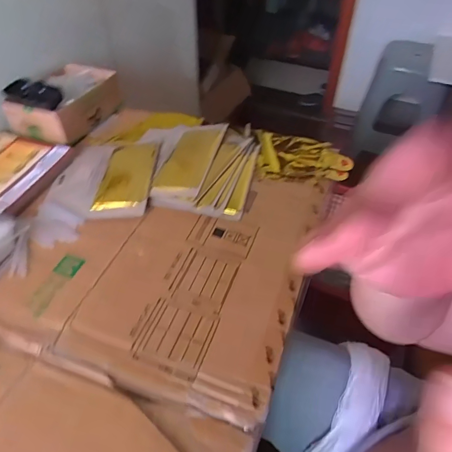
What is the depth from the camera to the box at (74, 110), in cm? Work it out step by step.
Opposite edges: (12, 129), (116, 72)
Physical size across the line of sight: about 22.6 cm
Apparent size = sqrt((116 - 12)^2 + (129 - 72)^2) = 119 px
Focal length: about 390 px
Depth = focal length * physical size / apparent size = 390 * 22.6 / 119 = 74.1 cm
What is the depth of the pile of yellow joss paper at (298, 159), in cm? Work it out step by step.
Opposite edges: (258, 154), (354, 164)
Physical size across the line of sight: about 17.2 cm
Apparent size = sqrt((354 - 258)^2 + (164 - 154)^2) = 97 px
Depth = focal length * physical size / apparent size = 390 * 17.2 / 97 = 69.2 cm
